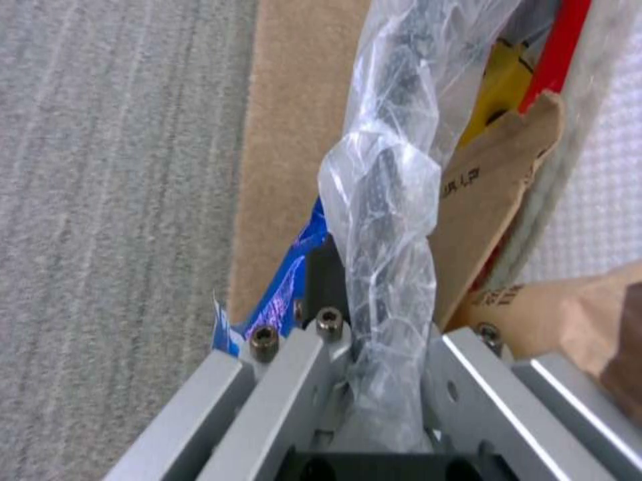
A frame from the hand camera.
The front-to-back separation from the spot at column 196, row 442 back to the spot at column 117, row 115 is 15.1 in.
Depth comparison of the spot at column 144, row 57 and the spot at column 134, row 248: the farther is the spot at column 144, row 57.
The actual distance between the spot at column 41, row 302 and the spot at column 134, row 248 is close to 4.2 in.
The distance from the camera to the spot at column 235, row 195 comes out to 17.3 in.
The z-distance from the camera to the spot at column 49, row 165 is 16.5 in.
